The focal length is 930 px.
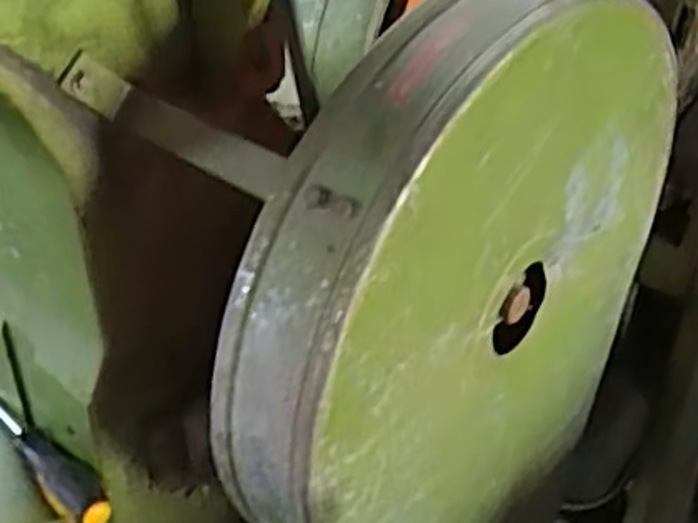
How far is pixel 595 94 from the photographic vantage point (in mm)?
542

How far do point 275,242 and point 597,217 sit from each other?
0.292 meters

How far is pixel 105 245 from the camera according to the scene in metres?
0.579

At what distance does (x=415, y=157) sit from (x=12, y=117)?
232 millimetres

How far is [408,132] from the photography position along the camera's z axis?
0.466 meters

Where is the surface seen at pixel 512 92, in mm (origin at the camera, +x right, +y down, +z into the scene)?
(87, -90, 490)

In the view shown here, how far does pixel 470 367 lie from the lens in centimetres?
60.1

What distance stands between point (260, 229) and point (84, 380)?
0.237 meters

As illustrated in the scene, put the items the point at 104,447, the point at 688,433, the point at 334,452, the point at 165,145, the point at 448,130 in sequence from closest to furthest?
the point at 448,130 → the point at 334,452 → the point at 165,145 → the point at 104,447 → the point at 688,433

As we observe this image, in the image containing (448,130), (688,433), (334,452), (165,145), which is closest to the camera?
(448,130)

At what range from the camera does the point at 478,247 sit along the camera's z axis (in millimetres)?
539

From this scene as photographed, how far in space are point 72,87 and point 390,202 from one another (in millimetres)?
206

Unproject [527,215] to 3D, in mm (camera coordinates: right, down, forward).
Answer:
(110, -28, 571)

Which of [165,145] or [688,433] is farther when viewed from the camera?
[688,433]

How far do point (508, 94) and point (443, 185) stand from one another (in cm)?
6.3

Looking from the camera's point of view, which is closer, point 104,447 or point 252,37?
point 252,37

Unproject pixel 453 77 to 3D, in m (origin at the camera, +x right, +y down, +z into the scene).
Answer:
(0.053, -0.093, 0.468)

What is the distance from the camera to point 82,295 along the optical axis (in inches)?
24.23

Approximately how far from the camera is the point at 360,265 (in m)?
0.453

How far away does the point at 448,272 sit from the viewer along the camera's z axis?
522mm

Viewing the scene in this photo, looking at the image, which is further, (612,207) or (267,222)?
(612,207)

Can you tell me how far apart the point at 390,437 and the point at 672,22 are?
536 millimetres

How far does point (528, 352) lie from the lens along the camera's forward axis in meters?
0.672
